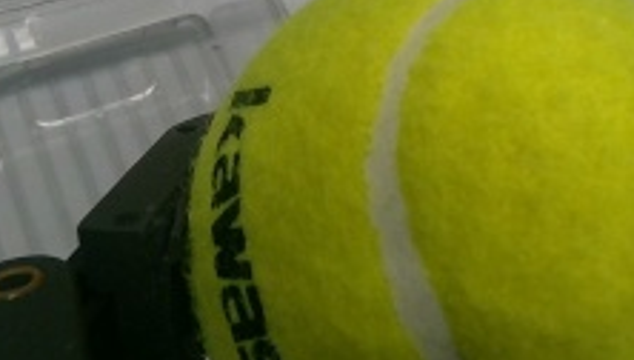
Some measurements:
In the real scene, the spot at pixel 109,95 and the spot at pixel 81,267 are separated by 16.4 centimetres, point to point.
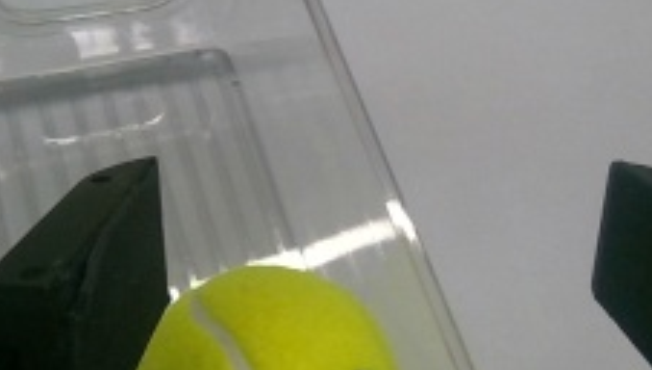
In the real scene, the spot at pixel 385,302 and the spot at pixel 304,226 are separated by 3.8 centimetres, point to point.
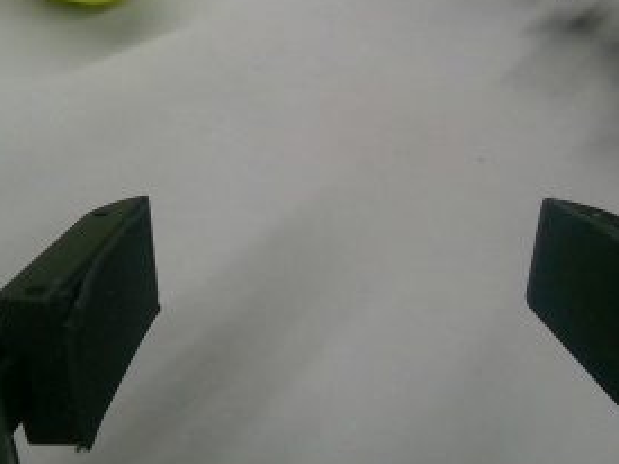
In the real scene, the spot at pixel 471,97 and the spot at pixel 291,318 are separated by 15.3 centimetres, point to point.
